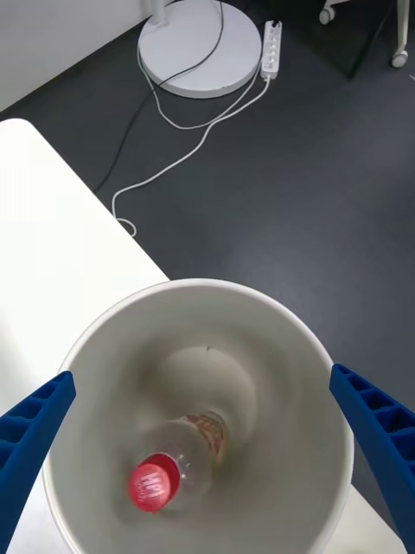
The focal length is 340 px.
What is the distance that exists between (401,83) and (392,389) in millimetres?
1401

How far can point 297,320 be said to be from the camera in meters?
0.251

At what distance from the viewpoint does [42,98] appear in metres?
1.587

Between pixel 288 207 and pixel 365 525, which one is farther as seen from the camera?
pixel 288 207

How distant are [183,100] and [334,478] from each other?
1651 mm

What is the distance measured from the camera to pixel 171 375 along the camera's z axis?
18.08 inches

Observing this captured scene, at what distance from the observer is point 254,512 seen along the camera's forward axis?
27.9 cm

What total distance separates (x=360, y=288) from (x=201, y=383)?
0.999 meters

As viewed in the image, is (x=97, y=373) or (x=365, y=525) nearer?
(x=97, y=373)

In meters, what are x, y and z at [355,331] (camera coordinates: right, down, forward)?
(0.542, 0.183, 1.210)

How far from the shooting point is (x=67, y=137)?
1514 mm

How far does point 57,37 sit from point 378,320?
180.5cm

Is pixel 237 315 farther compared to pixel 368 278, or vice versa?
pixel 368 278

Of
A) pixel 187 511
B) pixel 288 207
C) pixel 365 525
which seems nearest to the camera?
pixel 187 511

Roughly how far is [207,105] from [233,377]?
4.699 ft

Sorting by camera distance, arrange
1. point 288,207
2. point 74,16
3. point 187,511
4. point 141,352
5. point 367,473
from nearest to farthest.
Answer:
point 187,511, point 141,352, point 367,473, point 288,207, point 74,16

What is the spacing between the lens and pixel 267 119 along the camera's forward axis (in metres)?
1.518

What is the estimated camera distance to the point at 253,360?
0.391 m

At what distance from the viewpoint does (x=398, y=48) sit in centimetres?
156.8

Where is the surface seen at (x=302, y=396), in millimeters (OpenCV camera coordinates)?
(84, 100, 290)

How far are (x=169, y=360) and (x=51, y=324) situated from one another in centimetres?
17.7

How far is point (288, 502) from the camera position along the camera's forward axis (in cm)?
25.8

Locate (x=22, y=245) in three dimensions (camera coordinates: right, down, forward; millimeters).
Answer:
(-277, -52, 515)
